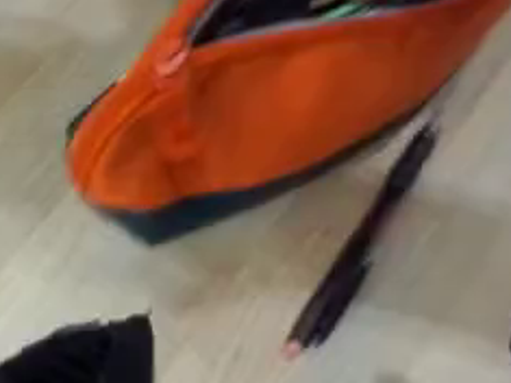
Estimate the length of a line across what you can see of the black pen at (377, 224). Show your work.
Physical size: about 13.7 cm
Edge pixels: (293, 358), (439, 129)
Size in the image = sqrt((439 - 293)^2 + (358 - 129)^2) = 272 px
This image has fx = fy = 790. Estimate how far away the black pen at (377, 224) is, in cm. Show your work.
Depth = focal length * physical size / size in the image = 790 * 13.7 / 272 = 39.8 cm
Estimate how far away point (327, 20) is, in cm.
31.2
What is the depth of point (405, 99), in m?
0.361
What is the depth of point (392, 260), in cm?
38.1
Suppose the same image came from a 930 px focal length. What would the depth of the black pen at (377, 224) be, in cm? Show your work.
Depth = focal length * physical size / size in the image = 930 * 13.7 / 272 = 46.8 cm
